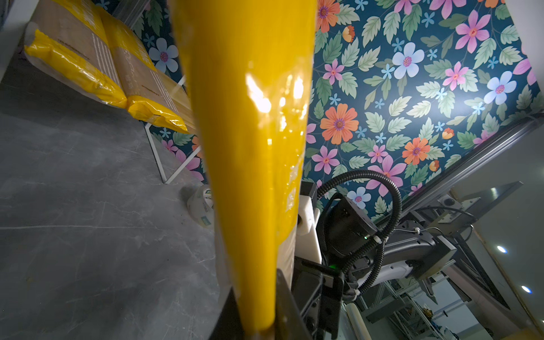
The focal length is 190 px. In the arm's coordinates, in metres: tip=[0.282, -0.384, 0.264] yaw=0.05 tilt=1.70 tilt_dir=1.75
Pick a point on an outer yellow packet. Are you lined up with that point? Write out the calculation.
Outer yellow packet: at (67, 50)
Where the gripper would land if it went straight down: below the picture
Error right in the picture ≈ -0.229 m
Error up in the picture ≈ 0.139 m
Picture right, in the arm's axes = (cos(yaw), sin(yaw)) = (cos(0.05), sin(0.05)) = (0.999, 0.050)
Picture up, in the arm's axes = (-sin(yaw), cos(yaw)) = (-0.050, 0.999)
Move = error right × picture right + error up × picture up = -0.229 × (0.999, 0.050) + 0.139 × (-0.050, 0.999) = (-0.236, 0.127) m
Goal = tip + move = (0.282, -0.384) + (-0.236, 0.127) = (0.046, -0.257) m
Distance to move = √((-0.236)² + 0.127²) = 0.268 m
Lined up (within 0.02 m)? 0.268 ≥ 0.02, so no
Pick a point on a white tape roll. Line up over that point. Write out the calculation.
White tape roll: at (201, 202)
Where the gripper would land if it went straight down: below the picture
Error right in the picture ≈ -0.018 m
Error up in the picture ≈ 0.358 m
Picture right, in the arm's axes = (cos(yaw), sin(yaw)) = (cos(0.05), sin(0.05)) = (0.999, 0.050)
Picture up, in the arm's axes = (-sin(yaw), cos(yaw)) = (-0.050, 0.999)
Move = error right × picture right + error up × picture up = -0.018 × (0.999, 0.050) + 0.358 × (-0.050, 0.999) = (-0.036, 0.357) m
Goal = tip + move = (0.282, -0.384) + (-0.036, 0.357) = (0.246, -0.027) m
Distance to move = √((-0.036)² + 0.357²) = 0.359 m
Lined up to begin with (within 0.02 m)? 0.359 ≥ 0.02, so no
